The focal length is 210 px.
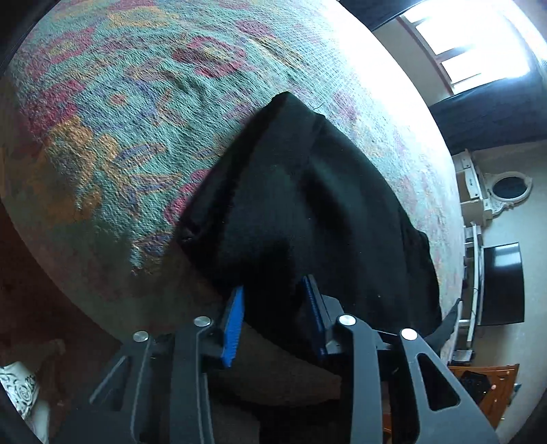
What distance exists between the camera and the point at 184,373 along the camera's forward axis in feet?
0.153

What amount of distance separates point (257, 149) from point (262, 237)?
5.5cm

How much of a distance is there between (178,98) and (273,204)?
0.345 feet

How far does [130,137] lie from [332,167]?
14.6cm

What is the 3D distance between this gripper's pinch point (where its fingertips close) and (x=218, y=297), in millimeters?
36

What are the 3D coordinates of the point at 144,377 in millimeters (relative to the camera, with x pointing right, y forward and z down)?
(-41, 45, 48)

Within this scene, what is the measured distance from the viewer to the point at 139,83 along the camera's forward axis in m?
0.103

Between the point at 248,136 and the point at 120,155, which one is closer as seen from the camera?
the point at 120,155

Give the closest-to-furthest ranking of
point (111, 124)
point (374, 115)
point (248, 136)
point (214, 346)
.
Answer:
point (214, 346) → point (111, 124) → point (248, 136) → point (374, 115)

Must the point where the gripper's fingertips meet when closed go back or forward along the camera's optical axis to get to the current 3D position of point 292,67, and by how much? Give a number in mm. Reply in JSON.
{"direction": "forward", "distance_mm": 71}

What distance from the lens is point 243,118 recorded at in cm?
14.7

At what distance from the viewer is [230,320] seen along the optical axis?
0.265 ft

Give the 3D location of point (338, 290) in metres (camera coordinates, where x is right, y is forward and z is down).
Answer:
(0.047, 0.140, 0.045)

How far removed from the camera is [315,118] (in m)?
0.152

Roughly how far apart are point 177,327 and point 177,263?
0.037m

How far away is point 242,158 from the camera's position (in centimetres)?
12.7

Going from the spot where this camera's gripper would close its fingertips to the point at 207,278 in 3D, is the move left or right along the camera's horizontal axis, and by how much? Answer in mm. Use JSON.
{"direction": "left", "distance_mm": 37}

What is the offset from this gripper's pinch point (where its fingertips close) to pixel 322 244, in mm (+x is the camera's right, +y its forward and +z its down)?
(33, 8, -23)

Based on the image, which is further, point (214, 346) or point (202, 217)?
point (202, 217)

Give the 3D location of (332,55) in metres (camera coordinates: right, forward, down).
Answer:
(0.109, 0.277, -0.316)

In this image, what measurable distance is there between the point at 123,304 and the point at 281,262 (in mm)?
94

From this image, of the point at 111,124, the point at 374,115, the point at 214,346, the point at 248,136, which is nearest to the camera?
the point at 214,346

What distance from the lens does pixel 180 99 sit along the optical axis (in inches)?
4.73

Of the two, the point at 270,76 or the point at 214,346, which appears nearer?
the point at 214,346

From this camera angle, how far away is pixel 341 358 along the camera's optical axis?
63mm

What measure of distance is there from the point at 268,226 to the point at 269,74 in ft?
0.552

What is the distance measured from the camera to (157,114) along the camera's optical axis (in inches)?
4.32
